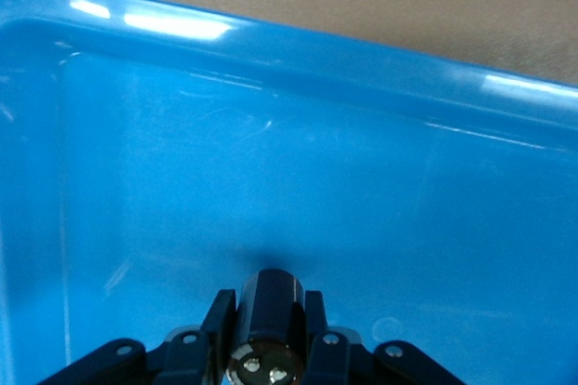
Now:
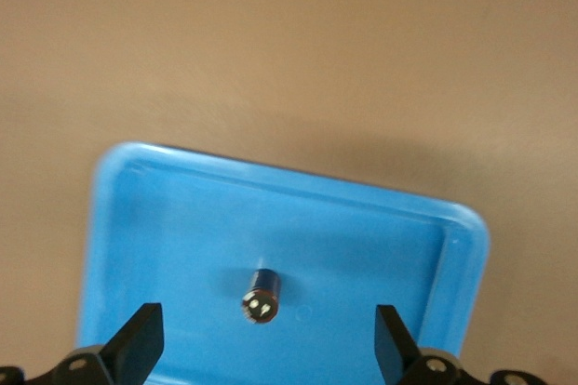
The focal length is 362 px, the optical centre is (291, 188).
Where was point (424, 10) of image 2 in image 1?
out of view
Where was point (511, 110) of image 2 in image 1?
out of view
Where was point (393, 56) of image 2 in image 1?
out of view
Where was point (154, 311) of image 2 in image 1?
on the gripper
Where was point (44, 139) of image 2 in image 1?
out of view
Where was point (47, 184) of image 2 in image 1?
out of view
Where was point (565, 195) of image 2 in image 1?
out of view
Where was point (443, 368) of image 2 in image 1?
on the gripper
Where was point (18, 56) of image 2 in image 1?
out of view
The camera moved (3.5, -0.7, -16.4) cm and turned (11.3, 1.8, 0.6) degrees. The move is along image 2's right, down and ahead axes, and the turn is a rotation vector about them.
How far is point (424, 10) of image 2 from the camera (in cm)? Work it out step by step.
In image 1: out of view, so can't triangulate
Depth by eye ≈ 29.6 cm
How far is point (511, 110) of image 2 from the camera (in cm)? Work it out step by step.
In image 1: out of view, so can't triangulate
Depth by eye ≈ 30.7 cm
